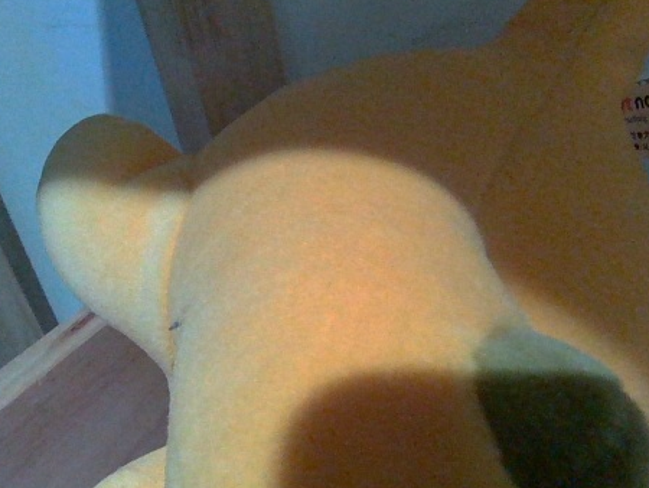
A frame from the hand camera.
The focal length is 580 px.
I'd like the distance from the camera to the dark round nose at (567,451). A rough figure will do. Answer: About 0.06 m.
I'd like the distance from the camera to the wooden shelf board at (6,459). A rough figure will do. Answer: About 0.15 m.
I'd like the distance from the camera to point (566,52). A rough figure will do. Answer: About 0.13 m.
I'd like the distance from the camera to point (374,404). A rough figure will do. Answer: About 0.06 m.
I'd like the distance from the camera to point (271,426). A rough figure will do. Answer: About 0.06 m.
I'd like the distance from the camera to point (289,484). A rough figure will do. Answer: About 0.06 m.
